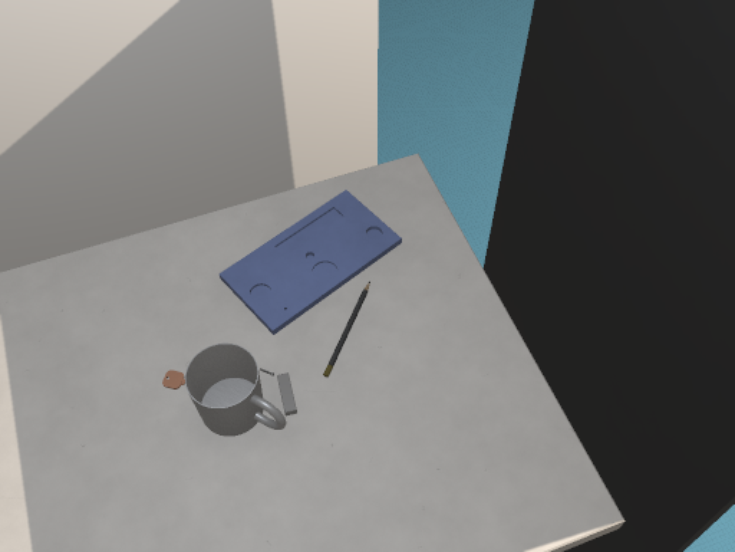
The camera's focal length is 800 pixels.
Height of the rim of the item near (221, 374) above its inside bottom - 3.0 inches
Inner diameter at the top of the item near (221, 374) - 3.1 inches
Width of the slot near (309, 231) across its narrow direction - 0.9 inches
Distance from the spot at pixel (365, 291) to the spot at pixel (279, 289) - 4.4 inches
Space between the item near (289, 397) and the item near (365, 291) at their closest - 1.6 inches
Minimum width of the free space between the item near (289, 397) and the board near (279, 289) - 2.4 inches
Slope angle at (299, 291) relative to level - 0 deg
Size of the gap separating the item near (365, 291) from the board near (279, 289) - 0.8 inches
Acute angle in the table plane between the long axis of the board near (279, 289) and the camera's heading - 49 deg
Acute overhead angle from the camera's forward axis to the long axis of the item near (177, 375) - 75 deg
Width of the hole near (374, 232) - 0.9 inches
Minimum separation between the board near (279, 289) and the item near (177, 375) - 4.4 inches
